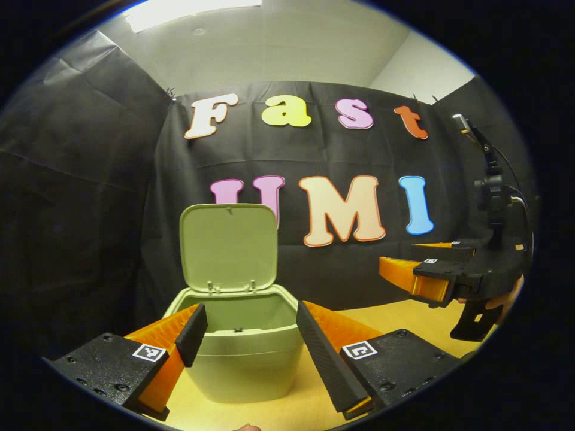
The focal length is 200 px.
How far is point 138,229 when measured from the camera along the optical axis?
67.8 cm

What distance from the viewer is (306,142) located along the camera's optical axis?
78.8 cm

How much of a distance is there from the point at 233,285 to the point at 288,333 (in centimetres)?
19.3

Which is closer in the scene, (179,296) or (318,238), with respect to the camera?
(179,296)

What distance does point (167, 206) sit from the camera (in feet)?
2.603

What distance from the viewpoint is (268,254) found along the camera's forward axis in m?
0.387

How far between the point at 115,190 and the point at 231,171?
1.663ft

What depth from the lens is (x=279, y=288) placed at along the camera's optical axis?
38.2cm

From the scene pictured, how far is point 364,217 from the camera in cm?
74.1

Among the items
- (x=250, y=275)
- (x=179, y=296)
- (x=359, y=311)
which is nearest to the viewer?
(x=179, y=296)

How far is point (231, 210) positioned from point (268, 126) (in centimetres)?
64.1

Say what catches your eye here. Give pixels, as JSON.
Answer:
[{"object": "green bin", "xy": [241, 354]}]

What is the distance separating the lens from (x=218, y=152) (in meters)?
0.791

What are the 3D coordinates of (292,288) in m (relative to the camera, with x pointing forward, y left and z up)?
(0.758, -0.031, -0.346)

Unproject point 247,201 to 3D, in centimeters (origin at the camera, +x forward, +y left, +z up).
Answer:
(77.3, 16.3, 6.6)

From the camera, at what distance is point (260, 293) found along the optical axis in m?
0.377

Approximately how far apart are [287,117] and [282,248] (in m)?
0.693
